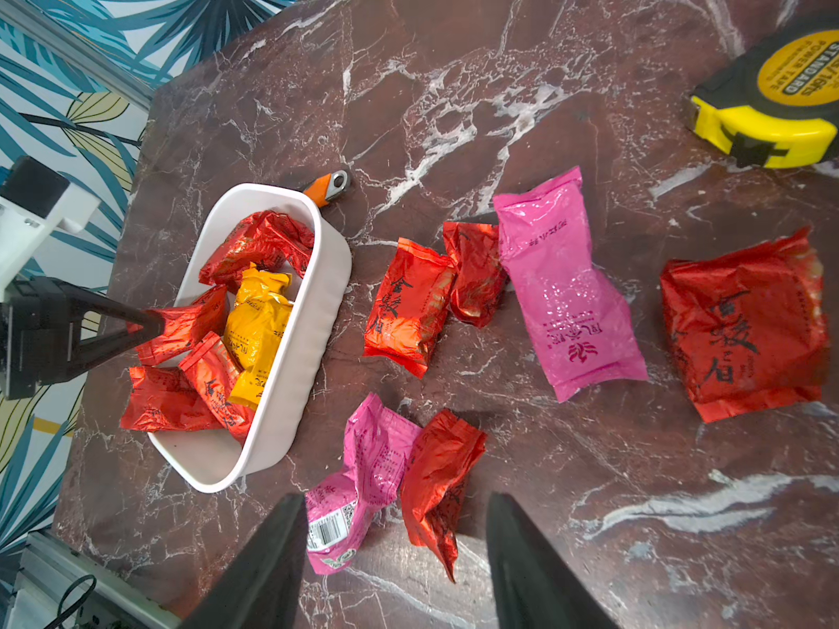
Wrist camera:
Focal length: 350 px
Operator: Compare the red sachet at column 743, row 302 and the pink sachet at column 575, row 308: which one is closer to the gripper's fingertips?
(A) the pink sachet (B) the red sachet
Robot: (A) the pink sachet
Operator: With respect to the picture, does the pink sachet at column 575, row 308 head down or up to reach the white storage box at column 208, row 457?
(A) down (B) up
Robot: (A) down
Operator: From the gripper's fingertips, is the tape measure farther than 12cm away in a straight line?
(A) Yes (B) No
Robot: (A) Yes
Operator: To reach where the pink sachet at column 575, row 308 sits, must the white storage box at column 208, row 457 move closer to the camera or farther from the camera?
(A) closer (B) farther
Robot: (A) closer
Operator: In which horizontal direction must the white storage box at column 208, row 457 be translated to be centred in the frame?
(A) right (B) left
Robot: (A) right
